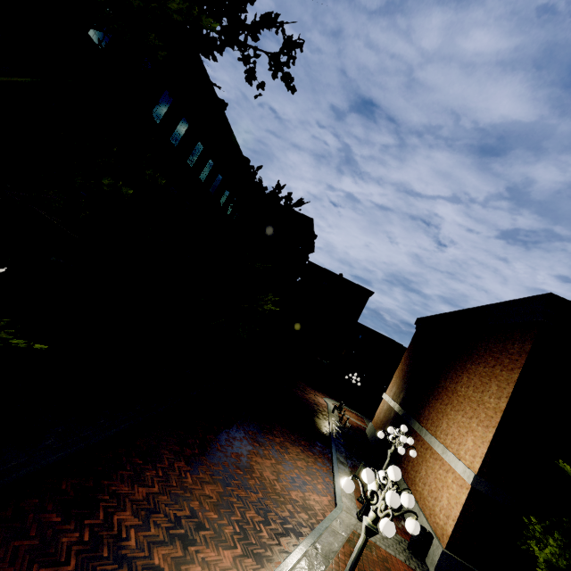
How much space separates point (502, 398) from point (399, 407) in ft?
31.7

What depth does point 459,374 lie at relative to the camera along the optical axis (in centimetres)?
1404

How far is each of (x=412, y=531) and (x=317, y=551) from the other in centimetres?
421

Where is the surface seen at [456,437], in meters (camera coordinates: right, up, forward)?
(7.11, -6.33, 11.88)

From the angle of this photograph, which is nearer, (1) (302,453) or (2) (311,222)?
(1) (302,453)

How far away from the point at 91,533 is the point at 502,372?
13444mm

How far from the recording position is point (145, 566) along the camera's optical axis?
17.5 ft

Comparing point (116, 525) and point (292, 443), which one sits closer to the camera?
point (116, 525)

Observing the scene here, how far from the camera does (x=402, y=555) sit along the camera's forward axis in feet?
31.5

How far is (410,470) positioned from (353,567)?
11036mm

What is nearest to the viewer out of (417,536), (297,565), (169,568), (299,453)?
(169,568)

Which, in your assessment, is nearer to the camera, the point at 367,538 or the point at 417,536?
the point at 367,538

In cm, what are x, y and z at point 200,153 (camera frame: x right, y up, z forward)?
(-489, 756, 1639)

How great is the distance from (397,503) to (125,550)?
5166mm

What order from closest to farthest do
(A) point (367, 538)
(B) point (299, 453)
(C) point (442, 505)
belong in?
(A) point (367, 538)
(C) point (442, 505)
(B) point (299, 453)

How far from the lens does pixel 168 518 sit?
258 inches

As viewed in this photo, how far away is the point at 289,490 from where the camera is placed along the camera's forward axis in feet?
33.2

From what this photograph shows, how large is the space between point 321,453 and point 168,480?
935cm

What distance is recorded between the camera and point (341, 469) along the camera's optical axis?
539 inches

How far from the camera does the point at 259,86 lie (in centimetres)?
512

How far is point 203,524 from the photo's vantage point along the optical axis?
692cm

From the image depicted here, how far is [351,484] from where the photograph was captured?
17.3 feet

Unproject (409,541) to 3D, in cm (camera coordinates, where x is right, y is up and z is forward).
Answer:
(464, -959, 1071)
